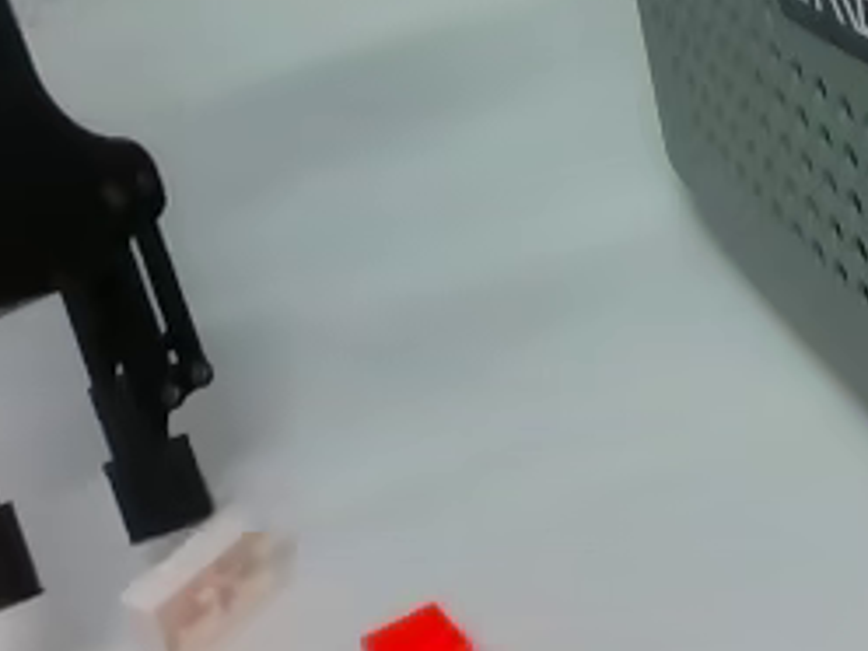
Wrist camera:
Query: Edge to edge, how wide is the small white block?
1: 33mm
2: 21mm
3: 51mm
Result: 2
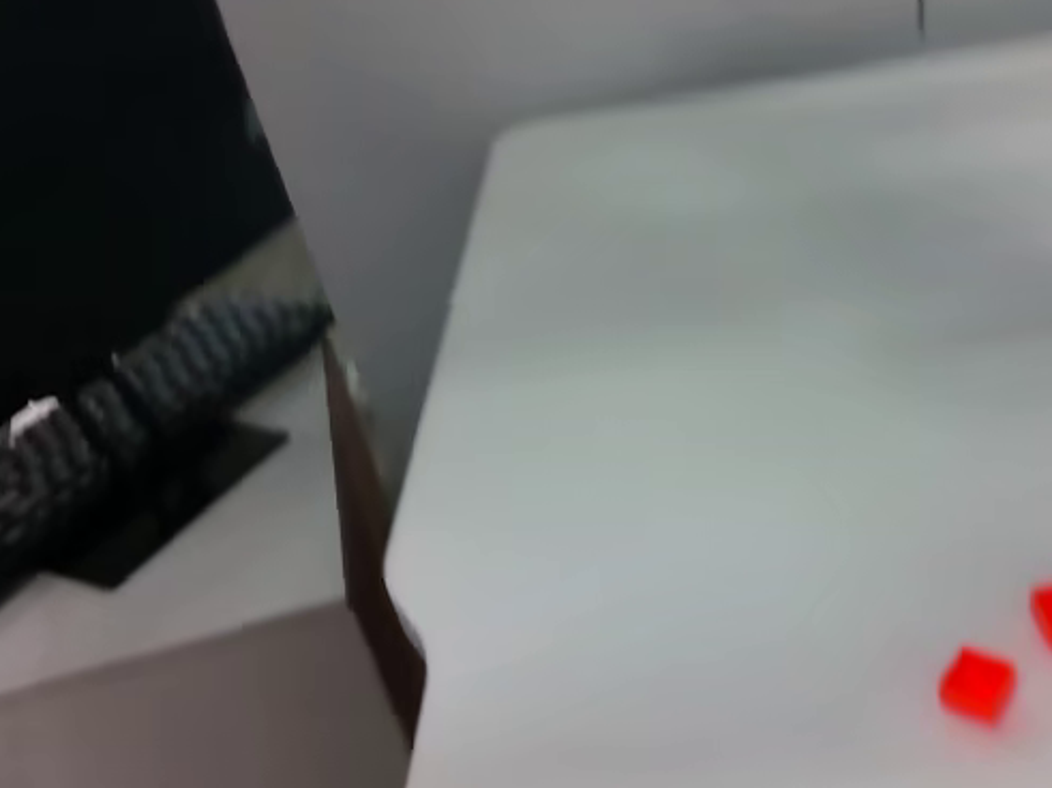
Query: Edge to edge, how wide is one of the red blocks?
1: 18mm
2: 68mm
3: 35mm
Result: 1
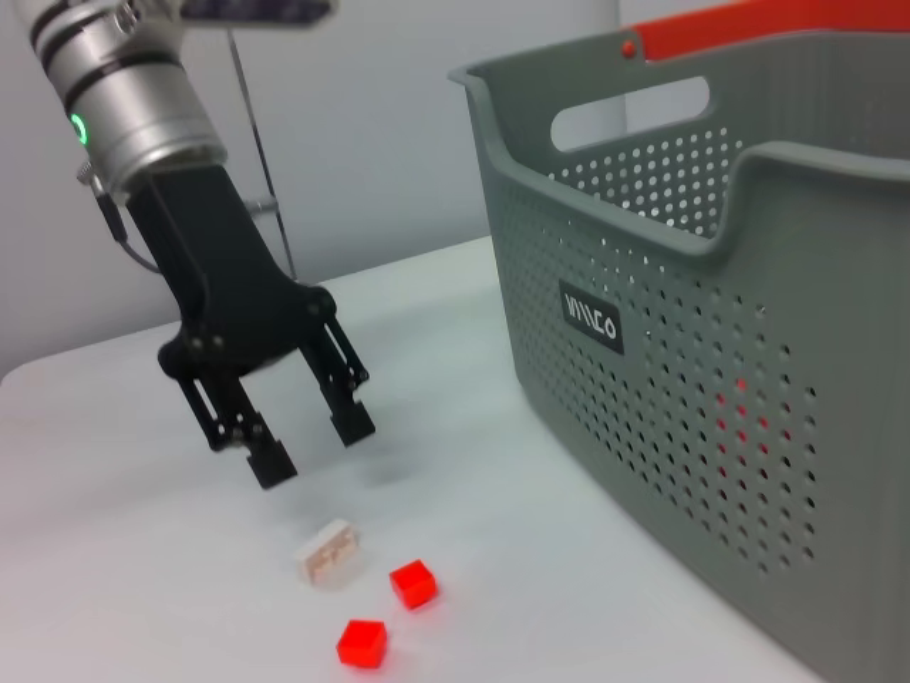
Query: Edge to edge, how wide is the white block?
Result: 20mm
